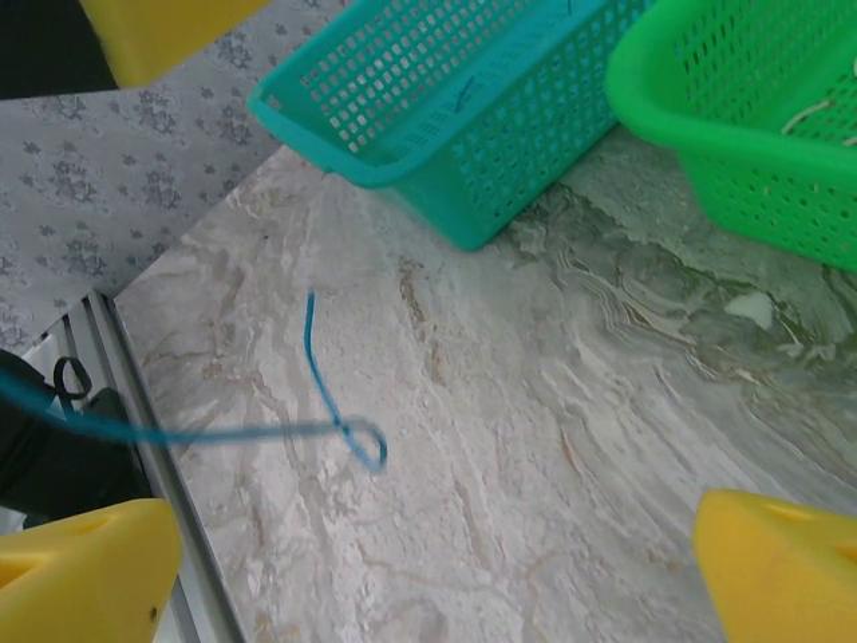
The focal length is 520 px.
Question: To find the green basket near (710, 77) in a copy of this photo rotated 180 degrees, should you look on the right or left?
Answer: left

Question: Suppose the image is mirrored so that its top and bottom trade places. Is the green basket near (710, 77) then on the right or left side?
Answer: right

